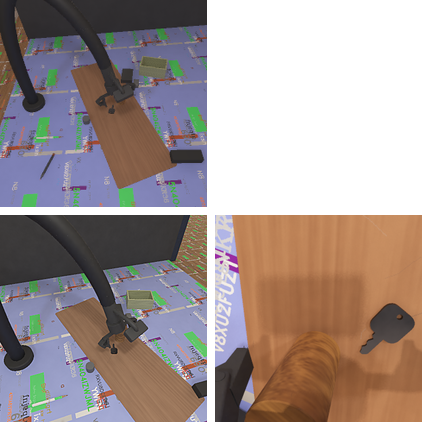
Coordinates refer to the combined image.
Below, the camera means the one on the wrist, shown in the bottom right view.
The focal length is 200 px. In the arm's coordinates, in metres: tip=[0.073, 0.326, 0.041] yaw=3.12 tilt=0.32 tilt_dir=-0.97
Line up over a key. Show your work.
Key: at (388, 326)
Where the gripper would land: (347, 326)
Offset right in the image ≈ 0.029 m
Offset up in the image ≈ 0.004 m
Image right, in the arm's axes = (cos(yaw), sin(yaw)) = (cos(3.12), sin(3.12)) = (-1.000, 0.022)
Image up, in the arm's axes = (-sin(yaw), cos(yaw)) = (-0.022, -1.000)
Move = offset right · image right + offset up · image up = 0.029 · (-1.000, 0.022) + 0.004 · (-0.022, -1.000) = (-0.029, -0.003) m
New position = tip + move = (0.073, 0.326) + (-0.029, -0.003) = (0.044, 0.323) m
Length of the move = √((-0.029)² + (-0.003)²) = 0.029 m
Lined up before moving (within 0.02 m)? 0.029 ≥ 0.02, so no
